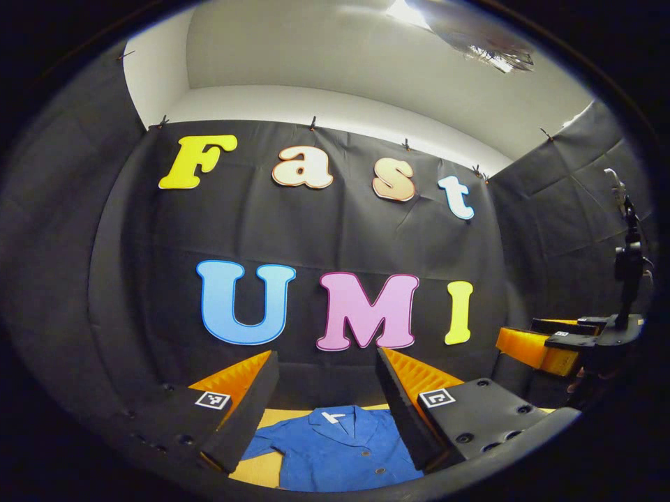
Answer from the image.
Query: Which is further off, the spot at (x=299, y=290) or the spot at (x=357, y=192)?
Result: spot at (x=357, y=192)
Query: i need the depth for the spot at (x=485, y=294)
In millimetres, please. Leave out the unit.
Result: 829
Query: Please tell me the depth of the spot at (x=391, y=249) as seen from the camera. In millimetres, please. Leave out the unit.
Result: 786
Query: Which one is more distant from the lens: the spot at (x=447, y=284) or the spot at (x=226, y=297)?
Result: spot at (x=447, y=284)
